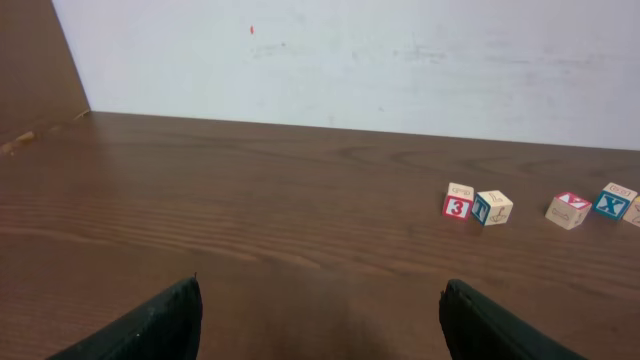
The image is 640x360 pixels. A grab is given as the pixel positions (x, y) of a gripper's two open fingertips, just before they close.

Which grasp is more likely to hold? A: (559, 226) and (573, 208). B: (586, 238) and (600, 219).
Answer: A

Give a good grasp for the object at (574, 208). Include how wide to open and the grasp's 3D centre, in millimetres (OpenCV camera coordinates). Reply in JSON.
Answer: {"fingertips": [[528, 203], [603, 232]], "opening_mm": 78, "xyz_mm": [290, 44, 386]}

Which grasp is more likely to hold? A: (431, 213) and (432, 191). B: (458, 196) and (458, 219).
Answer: B

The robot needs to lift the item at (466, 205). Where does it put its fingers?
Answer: [[437, 189], [467, 229]]

